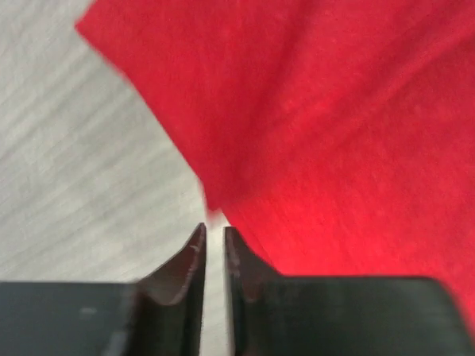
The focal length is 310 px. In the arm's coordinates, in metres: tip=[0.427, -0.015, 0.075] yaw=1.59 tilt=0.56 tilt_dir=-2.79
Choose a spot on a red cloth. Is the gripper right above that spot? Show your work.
Red cloth: at (321, 117)
Spot straight below the gripper: (235, 190)
Offset right in the picture ≈ 0.049 m
Offset up in the picture ≈ 0.048 m
Picture right, in the arm's axes = (cos(yaw), sin(yaw)) = (cos(1.59), sin(1.59)) = (-0.019, 1.000)
Picture up, in the arm's axes = (-sin(yaw), cos(yaw)) = (-1.000, -0.019)
Move = offset right × picture right + offset up × picture up = 0.049 × (-0.019, 1.000) + 0.048 × (-1.000, -0.019) = (-0.049, 0.048) m
Goal = tip + move = (0.427, -0.015) + (-0.049, 0.048) = (0.378, 0.033) m
Distance to move = √((-0.049)² + 0.048²) = 0.069 m
Lined up (within 0.02 m)? 0.069 ≥ 0.02, so no
